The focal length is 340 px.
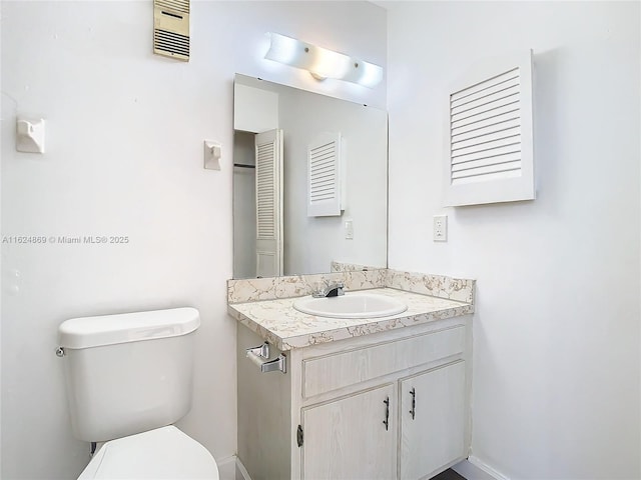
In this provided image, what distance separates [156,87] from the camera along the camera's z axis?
1.35 meters

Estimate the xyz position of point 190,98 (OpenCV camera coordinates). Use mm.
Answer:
(-539, -589, 1416)

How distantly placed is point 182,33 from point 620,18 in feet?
5.05

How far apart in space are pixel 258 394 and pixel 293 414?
0.28 metres

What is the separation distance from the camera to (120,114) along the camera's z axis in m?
1.29

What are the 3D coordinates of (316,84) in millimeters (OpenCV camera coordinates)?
(-18, -800, 1752)

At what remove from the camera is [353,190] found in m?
1.87

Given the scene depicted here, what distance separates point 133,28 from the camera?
1313 mm

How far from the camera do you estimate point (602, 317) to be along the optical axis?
1.12 m

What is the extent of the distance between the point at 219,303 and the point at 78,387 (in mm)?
553

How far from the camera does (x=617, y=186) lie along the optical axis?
3.52 feet

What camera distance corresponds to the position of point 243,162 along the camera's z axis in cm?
152

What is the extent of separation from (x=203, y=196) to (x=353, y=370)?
3.02 ft

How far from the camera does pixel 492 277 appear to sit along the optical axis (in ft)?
4.71

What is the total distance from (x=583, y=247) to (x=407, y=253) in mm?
813

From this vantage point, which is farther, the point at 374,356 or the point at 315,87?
the point at 315,87

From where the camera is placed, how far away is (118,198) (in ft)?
4.23

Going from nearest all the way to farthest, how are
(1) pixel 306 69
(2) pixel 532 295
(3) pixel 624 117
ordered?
(3) pixel 624 117, (2) pixel 532 295, (1) pixel 306 69

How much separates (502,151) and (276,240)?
3.31 feet

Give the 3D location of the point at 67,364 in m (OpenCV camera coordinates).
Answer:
(-0.81, 0.40, 1.09)

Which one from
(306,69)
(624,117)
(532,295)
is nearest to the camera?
(624,117)

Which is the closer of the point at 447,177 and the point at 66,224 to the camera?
the point at 66,224
